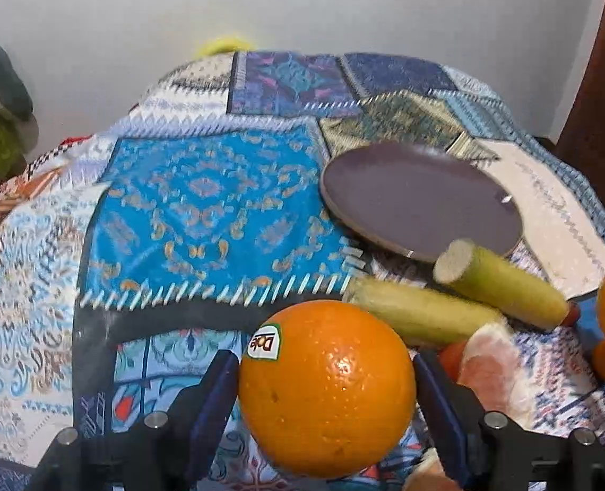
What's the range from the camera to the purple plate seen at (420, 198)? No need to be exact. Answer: roughly 12 inches
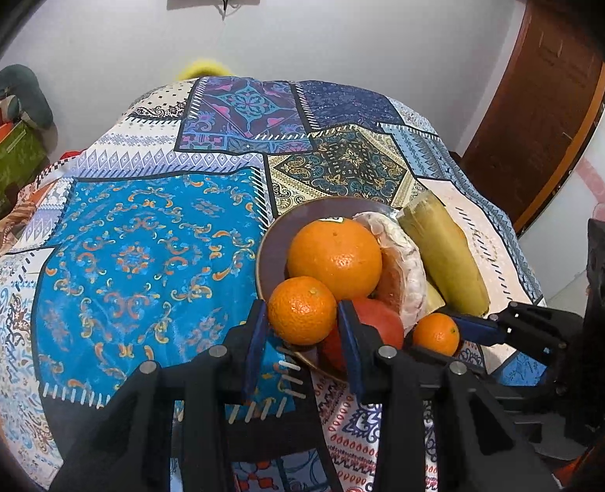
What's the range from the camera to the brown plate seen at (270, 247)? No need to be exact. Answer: roughly 7 inches
